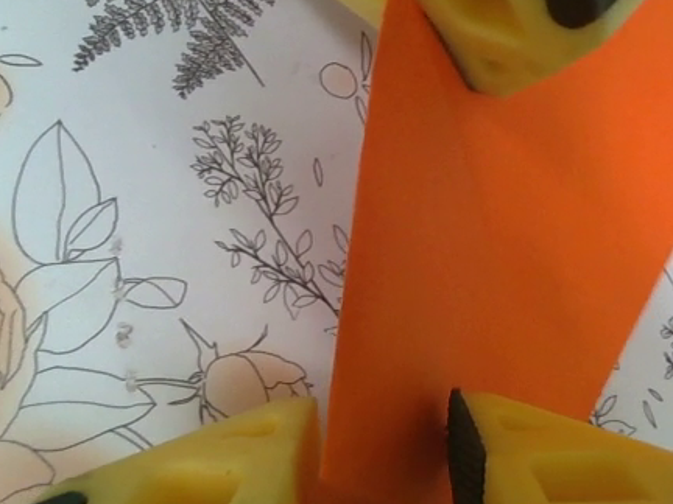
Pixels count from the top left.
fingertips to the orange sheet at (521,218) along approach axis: 3 centimeters
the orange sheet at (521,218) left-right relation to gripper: Right
